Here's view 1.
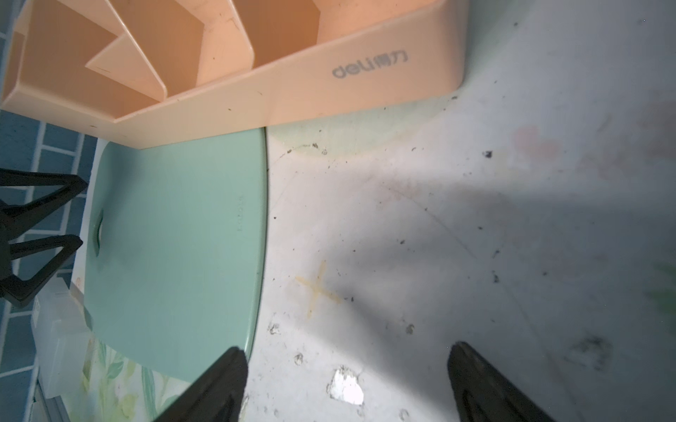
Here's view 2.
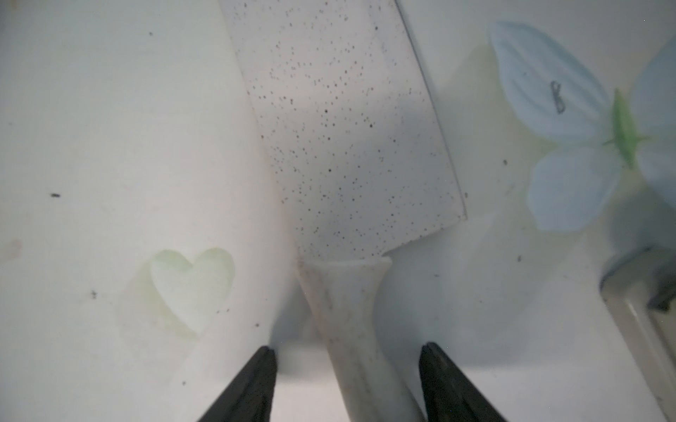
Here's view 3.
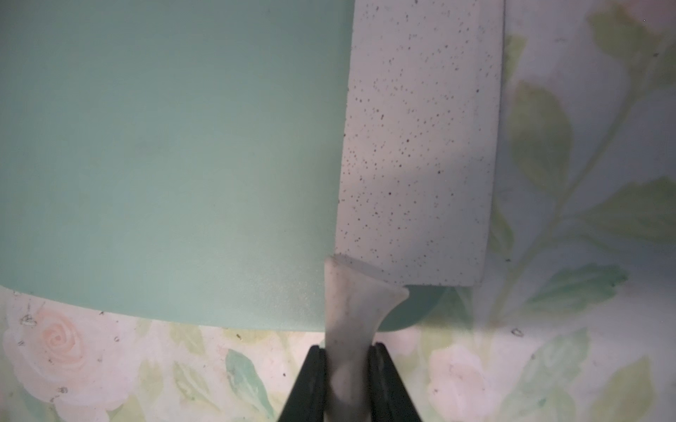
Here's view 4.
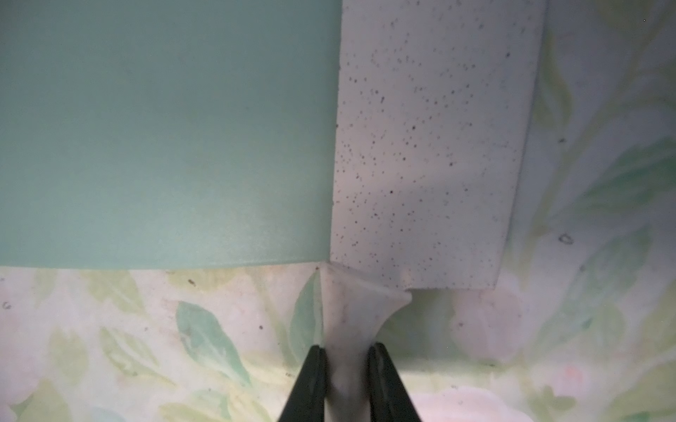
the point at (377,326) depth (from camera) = 8.8 cm
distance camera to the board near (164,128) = 8.7 cm
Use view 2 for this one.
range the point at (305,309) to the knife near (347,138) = 7.0 cm
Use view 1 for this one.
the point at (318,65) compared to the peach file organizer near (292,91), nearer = The point at (318,65)
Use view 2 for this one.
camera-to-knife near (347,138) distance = 10.0 cm
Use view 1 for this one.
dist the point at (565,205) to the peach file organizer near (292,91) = 12.0 cm
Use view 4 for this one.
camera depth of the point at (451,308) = 10.5 cm
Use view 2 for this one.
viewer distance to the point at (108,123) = 9.7 cm
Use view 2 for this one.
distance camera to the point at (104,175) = 9.7 cm
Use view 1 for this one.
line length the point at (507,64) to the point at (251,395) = 21.4 cm
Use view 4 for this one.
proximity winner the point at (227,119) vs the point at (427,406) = The point at (227,119)
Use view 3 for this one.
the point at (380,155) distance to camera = 10.2 cm
